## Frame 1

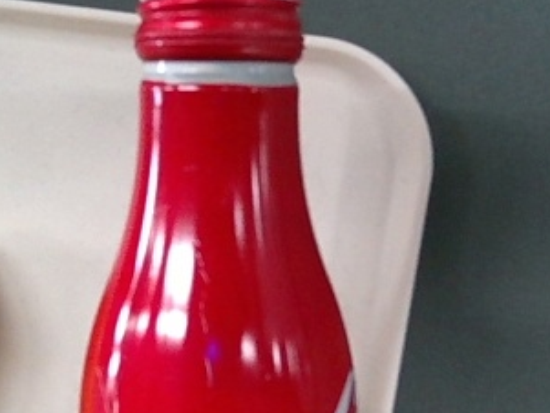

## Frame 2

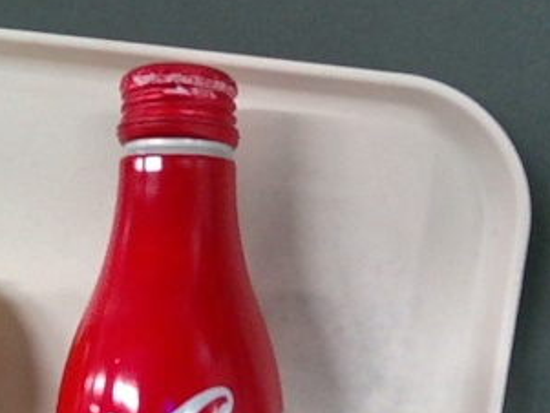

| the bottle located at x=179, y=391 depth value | 13.4 cm |
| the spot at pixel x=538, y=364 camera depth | 18.4 cm |
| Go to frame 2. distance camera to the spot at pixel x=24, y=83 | 21.1 cm |
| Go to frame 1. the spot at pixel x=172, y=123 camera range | 11.4 cm |
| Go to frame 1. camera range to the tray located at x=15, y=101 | 22.2 cm |
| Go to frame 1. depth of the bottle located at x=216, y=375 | 11.2 cm |
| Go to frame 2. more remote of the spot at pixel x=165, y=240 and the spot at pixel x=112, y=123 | the spot at pixel x=112, y=123 |
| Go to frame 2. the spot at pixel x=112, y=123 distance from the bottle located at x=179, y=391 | 9.8 cm |
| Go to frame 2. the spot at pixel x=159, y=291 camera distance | 14.2 cm |
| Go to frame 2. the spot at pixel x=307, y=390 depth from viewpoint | 19.0 cm |
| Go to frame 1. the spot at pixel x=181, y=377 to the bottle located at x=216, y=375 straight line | 0.6 cm |
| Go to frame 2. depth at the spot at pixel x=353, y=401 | 18.8 cm |
